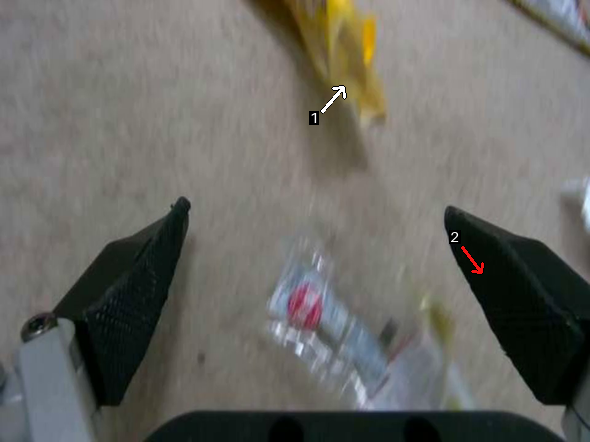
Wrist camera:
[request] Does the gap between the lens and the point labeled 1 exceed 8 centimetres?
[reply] yes
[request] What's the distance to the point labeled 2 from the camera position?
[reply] It's 10.2 centimetres away.
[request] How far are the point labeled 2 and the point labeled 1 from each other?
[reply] Straight line: 10.6 centimetres.
